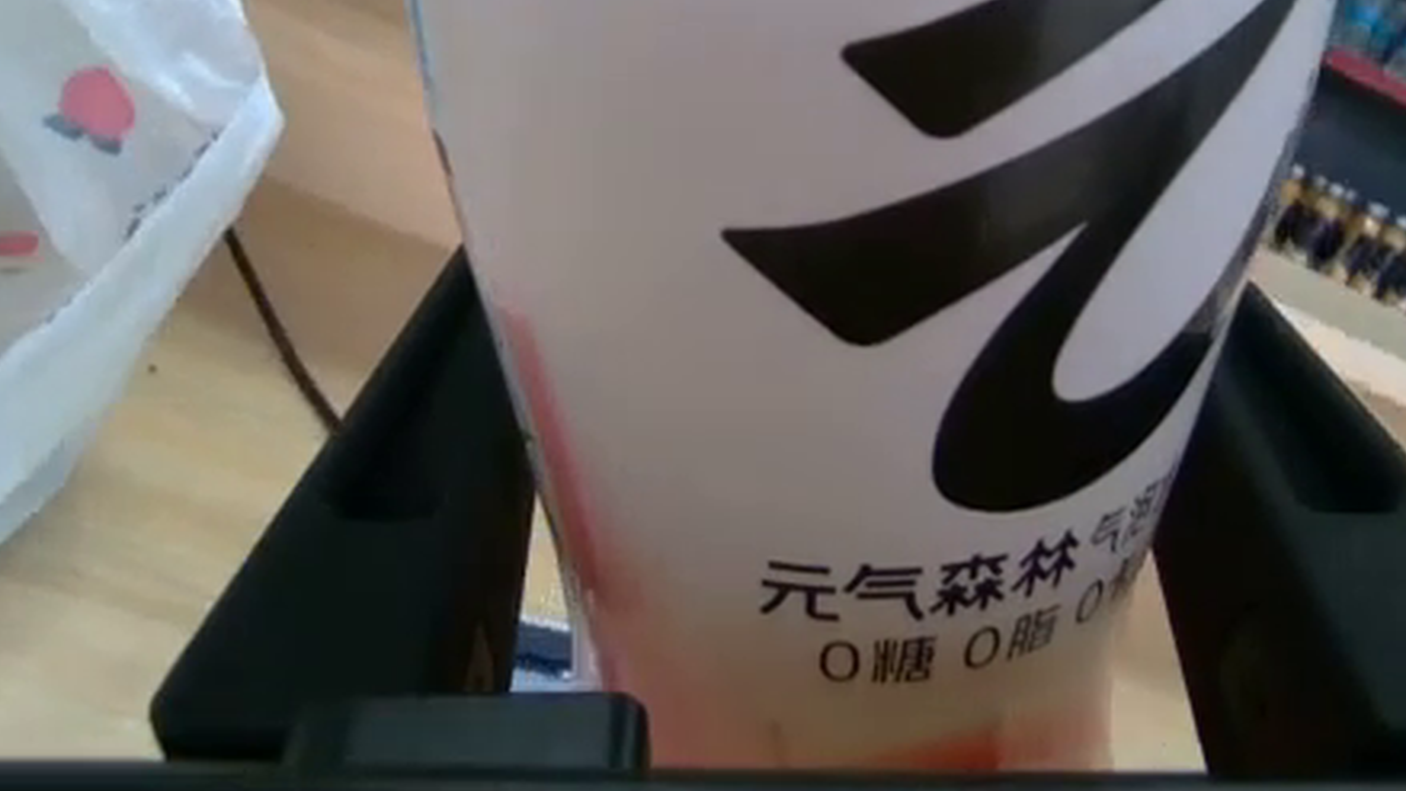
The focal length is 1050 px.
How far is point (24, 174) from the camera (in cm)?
33.6
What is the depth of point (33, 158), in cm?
33.6
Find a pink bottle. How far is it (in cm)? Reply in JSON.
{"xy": [885, 148], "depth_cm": 5.8}
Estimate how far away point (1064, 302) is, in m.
0.066
